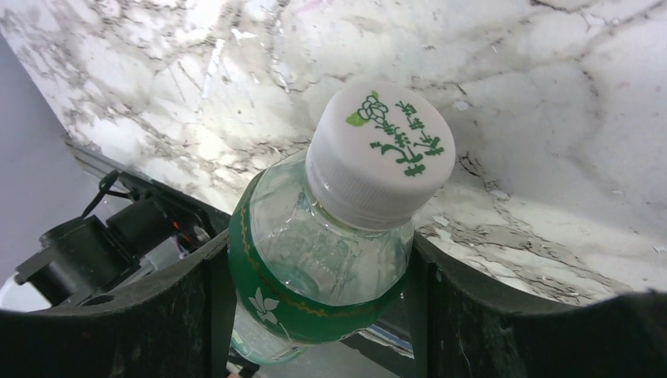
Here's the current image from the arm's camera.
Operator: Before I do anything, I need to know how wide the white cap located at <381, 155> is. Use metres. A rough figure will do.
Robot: 0.03
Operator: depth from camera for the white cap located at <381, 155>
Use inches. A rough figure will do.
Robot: 3
